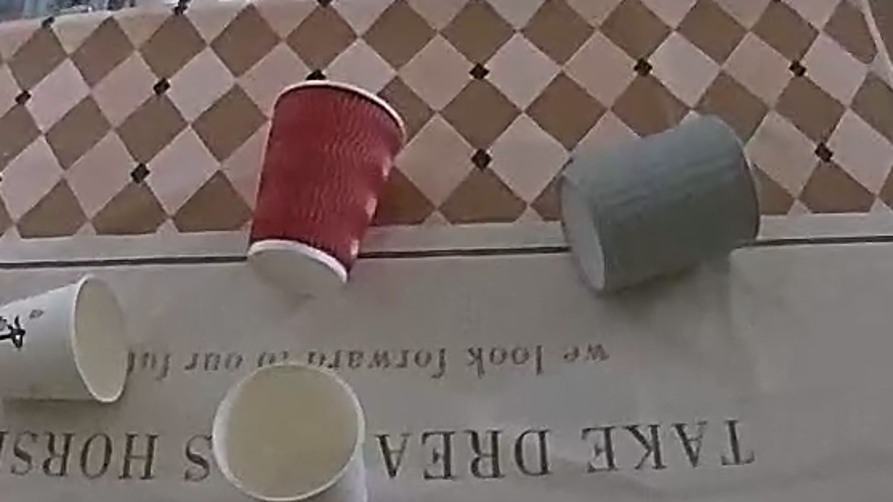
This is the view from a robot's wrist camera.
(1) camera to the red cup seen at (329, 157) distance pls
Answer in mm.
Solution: about 579 mm
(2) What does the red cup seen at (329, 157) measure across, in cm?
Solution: about 7.5 cm
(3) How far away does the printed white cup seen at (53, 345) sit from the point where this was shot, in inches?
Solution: about 19.9 in
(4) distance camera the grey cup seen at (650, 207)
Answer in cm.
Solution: about 55.8 cm
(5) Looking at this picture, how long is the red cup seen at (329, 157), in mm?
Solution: about 129 mm
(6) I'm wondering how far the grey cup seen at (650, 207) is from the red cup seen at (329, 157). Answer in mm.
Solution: about 191 mm
